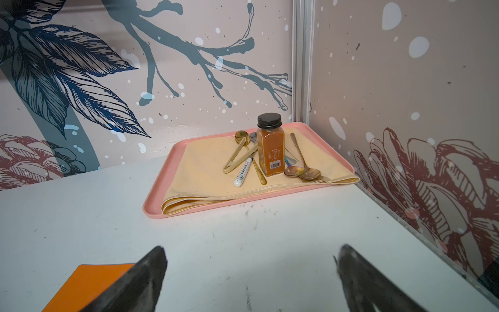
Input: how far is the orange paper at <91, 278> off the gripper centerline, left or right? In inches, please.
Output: left by 7.9 inches
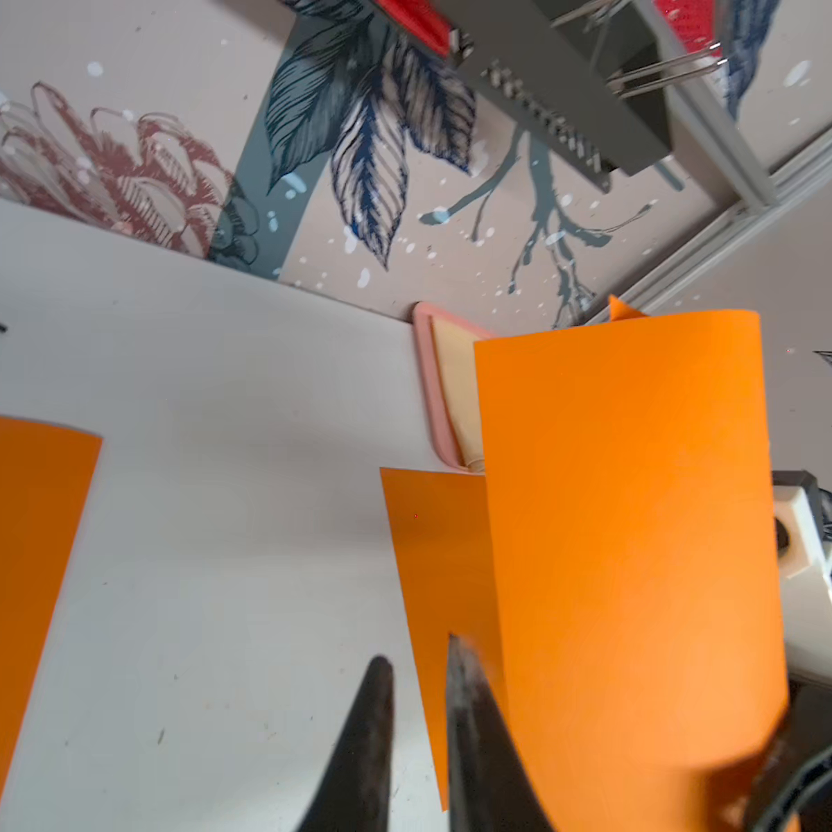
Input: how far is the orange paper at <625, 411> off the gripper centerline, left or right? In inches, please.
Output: right by 2.3 inches
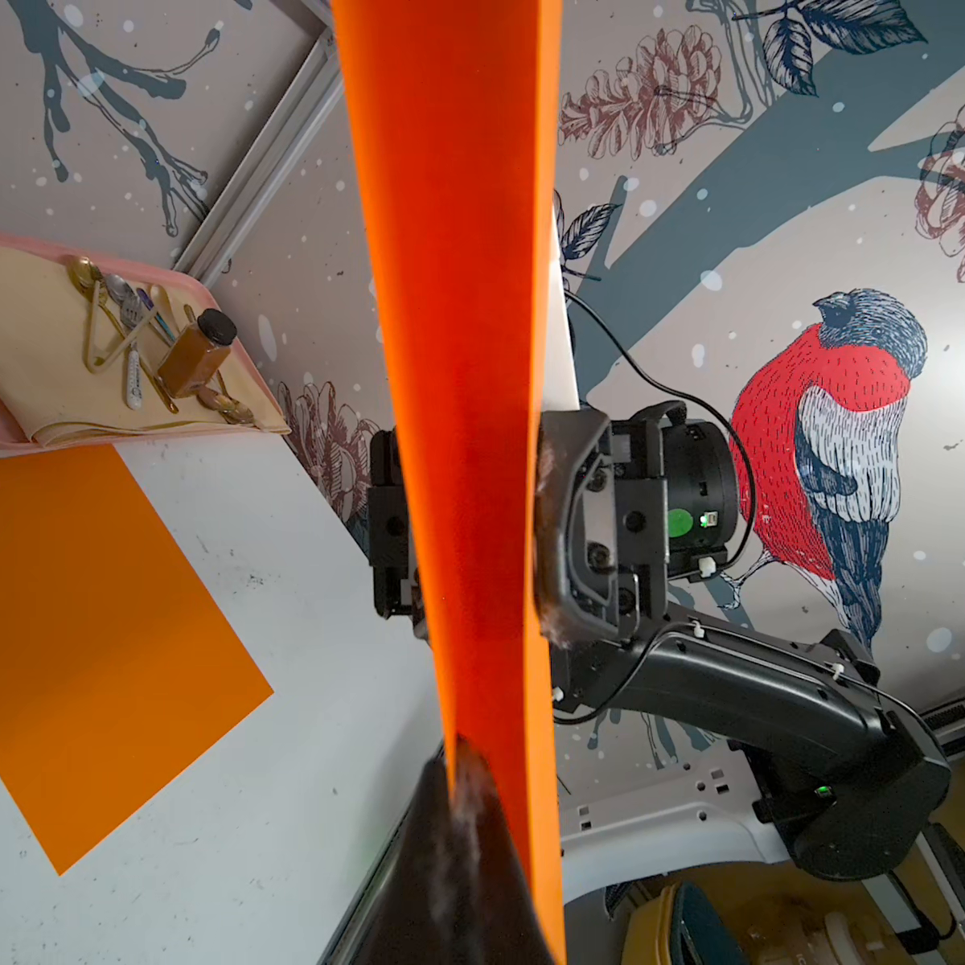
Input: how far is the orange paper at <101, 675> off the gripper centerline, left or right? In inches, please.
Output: left by 10.9 inches
